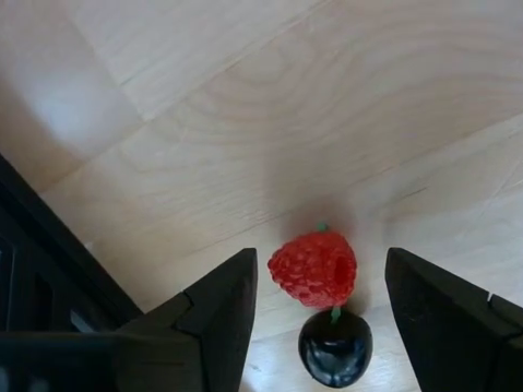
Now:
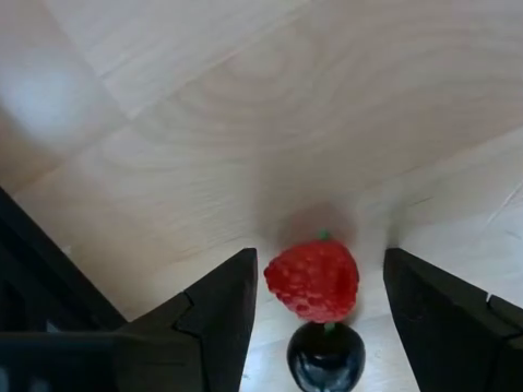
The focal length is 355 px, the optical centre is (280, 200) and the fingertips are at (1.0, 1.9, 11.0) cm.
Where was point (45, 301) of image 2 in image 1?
[70, 292]
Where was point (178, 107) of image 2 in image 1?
[190, 110]
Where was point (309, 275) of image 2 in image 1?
[308, 265]
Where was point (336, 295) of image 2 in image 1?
[335, 282]
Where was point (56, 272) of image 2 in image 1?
[79, 266]
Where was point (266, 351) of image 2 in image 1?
[274, 342]
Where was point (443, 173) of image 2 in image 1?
[436, 164]
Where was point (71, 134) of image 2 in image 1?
[93, 137]
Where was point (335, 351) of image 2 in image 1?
[343, 337]
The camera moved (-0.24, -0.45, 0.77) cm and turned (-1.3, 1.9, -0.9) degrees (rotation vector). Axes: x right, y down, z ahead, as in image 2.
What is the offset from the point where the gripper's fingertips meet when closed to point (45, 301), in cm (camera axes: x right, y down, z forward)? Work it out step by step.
In image 1: (70, 292)
Lens distortion: small
Without the rotation = (70, 292) rotated by (1.3, -1.9, 0.9) degrees = (54, 282)
Disparity in y = 282 − 301 = -19 px
Pixels from centre = 282 − 200 = 82 px
Depth = (focal length × move down − pixels from centre × move ahead) / disparity = (355 × (-0.45) − 82 × 0.77) / (-19) = (-159.75 − 63.14) / (-19) = -222.89 / (-19) = 11.7 cm
Right of the camera ≈ -7.9 cm
Down from the camera ≈ 3.4 cm
Offset = (right, down, depth) − fingertips = (-7.9, 3.4, 11.7) − (1.0, 1.9, 11.0) = (-8.9, 1.5, 0.7) cm
Between the fingers? no
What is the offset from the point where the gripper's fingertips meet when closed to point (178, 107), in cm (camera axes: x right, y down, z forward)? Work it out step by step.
In image 1: (190, 110)
Lens distortion: small
Without the rotation = (190, 110) rotated by (1.3, -1.9, 0.9) degrees = (178, 99)
Disparity in y = 99 − 107 = -8 px, too small to triangulate
Depth by eye ≈ 9.5 cm
Right of the camera = (x − centre x) × depth / focal length = (178 − 280) × 9.5 / 355 = -2.7 cm
Down from the camera = (y − centre y) × depth / focal length = (107 − 200) × 9.5 / 355 = -2.5 cm
Offset = (right, down, depth) − fingertips = (-2.7, -2.5, 9.5) − (1.0, 1.9, 11.0) = (-3.7, -4.4, -1.5) cm
Between the fingers? no
